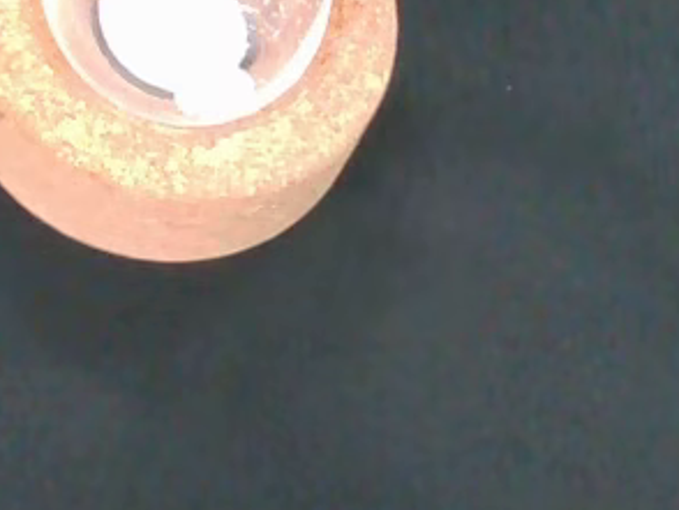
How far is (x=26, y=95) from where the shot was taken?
23.6 centimetres

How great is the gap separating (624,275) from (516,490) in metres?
0.052

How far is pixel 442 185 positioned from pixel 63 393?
0.284ft

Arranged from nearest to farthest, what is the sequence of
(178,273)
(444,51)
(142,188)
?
1. (142,188)
2. (178,273)
3. (444,51)

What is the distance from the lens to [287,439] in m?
0.256

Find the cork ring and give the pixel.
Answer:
(172, 192)

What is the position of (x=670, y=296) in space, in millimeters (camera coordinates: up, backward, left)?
(-9, -287, -67)

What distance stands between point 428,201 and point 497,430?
0.048 metres

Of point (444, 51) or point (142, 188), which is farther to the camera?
point (444, 51)

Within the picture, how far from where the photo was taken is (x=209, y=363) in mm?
257

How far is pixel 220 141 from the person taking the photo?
242mm

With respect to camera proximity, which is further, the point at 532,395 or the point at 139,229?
the point at 532,395

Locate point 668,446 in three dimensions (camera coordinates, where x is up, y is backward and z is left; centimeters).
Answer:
(-3.8, -27.5, -6.4)

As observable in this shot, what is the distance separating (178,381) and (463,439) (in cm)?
5.5

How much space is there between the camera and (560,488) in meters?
0.266

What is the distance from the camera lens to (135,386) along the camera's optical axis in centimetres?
25.2

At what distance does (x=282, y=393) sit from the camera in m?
0.259

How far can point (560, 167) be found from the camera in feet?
0.957
